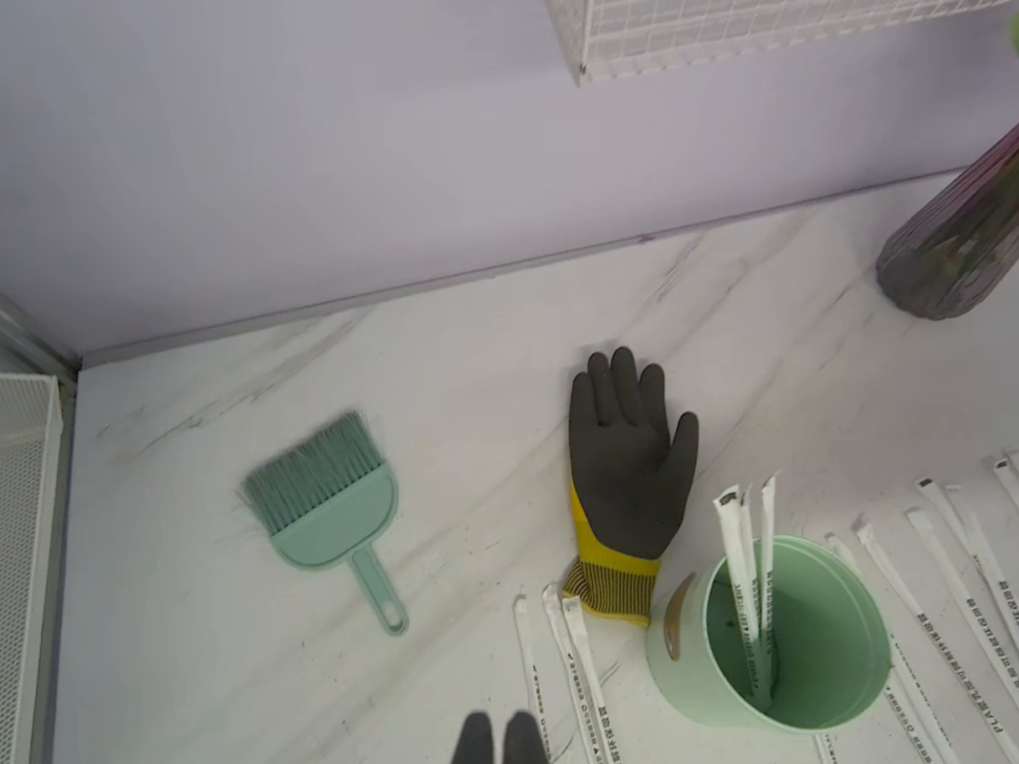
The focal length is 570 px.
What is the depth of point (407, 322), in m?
0.594
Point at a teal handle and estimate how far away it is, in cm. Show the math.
Position in the image: (376, 581)
Edge pixels: (357, 548), (402, 632)
Size in pixels = √((402 - 357)² + (632 - 548)²) = 95 px
Actual size ≈ 7.8 cm
Distance = focal length × actual size / size in pixels = 570 × 7.8 / 95 = 46.8 cm
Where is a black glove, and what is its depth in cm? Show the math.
Position in the image: (632, 466)
Edge pixels: (628, 617), (635, 363)
Size in pixels = √((635 - 628)² + (617 - 363)²) = 254 px
Actual size ≈ 22.0 cm
Distance = focal length × actual size / size in pixels = 570 × 22.0 / 254 = 49.4 cm
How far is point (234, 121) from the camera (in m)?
0.436
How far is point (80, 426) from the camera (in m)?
0.553
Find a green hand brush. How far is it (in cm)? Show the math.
Position in the image: (320, 494)
Edge pixels: (294, 446), (407, 628)
Size in pixels = √((407 - 294)² + (628 - 446)²) = 214 px
Actual size ≈ 18.9 cm
Distance = focal length × actual size / size in pixels = 570 × 18.9 / 214 = 50.3 cm
